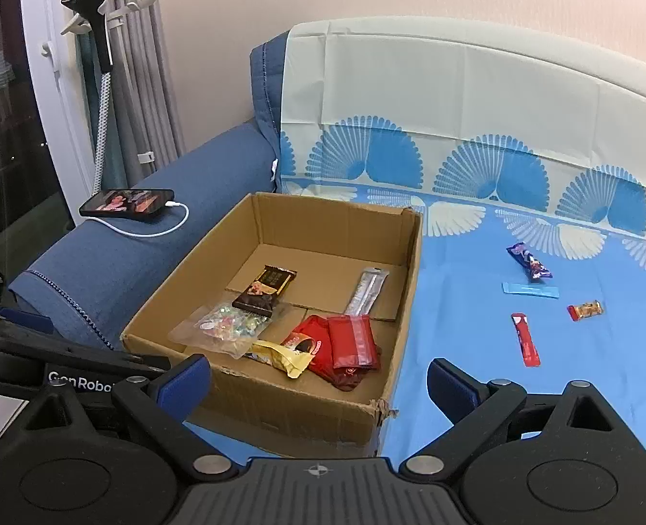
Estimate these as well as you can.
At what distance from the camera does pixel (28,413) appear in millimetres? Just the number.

62

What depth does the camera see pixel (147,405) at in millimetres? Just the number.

75

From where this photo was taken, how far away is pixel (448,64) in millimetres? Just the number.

656

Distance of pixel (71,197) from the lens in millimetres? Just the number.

1021

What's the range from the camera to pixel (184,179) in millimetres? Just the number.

611

